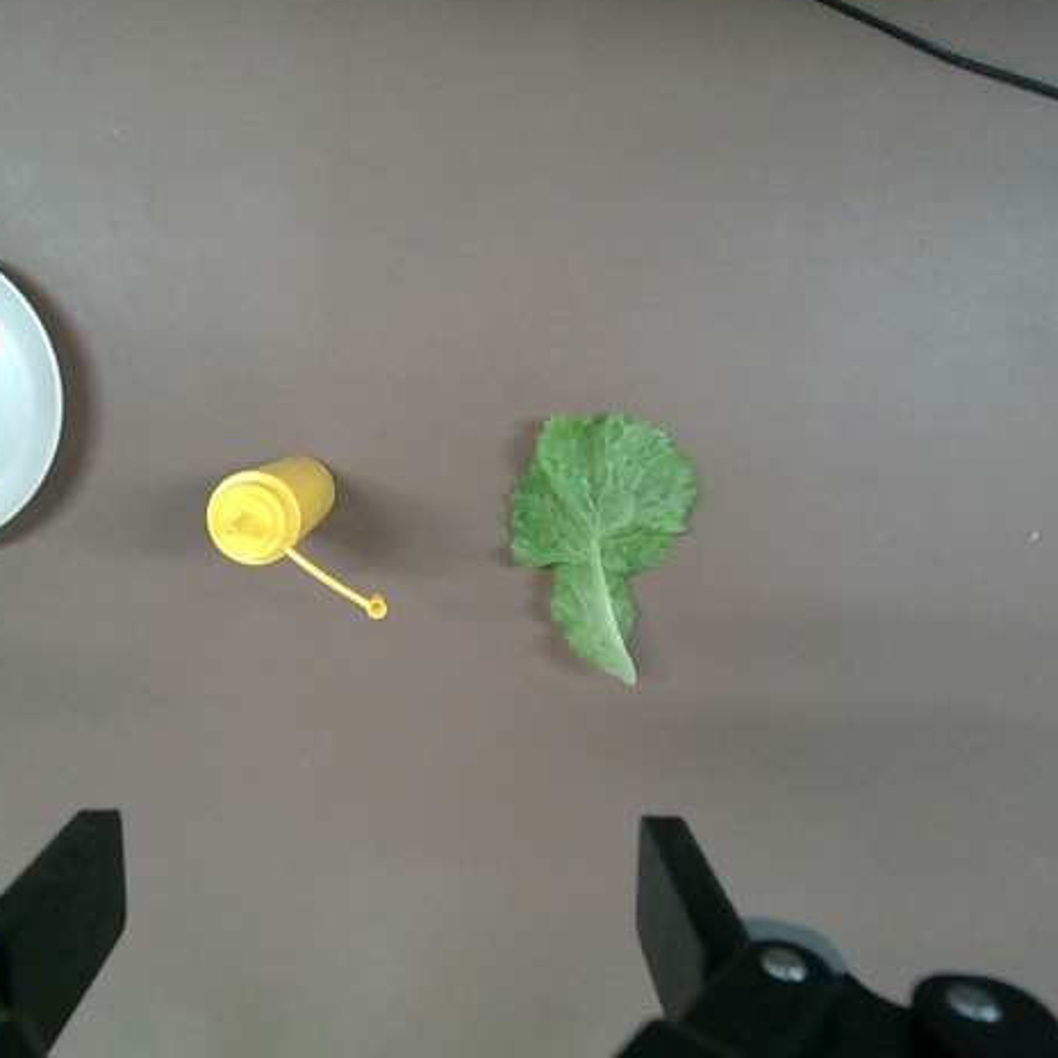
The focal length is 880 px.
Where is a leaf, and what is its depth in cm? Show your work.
Location: (601, 524)
Edges: (560, 628), (630, 418)
Size in pixels = √((630 − 560)² + (628 − 418)²) = 221 px
Physical size ≈ 14.2 cm
Distance from the camera = focal length × physical size ÷ size in pixels = 880 × 14.2 ÷ 221 = 56.5 cm
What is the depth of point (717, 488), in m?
0.579
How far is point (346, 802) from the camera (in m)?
0.615
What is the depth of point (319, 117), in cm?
54.7
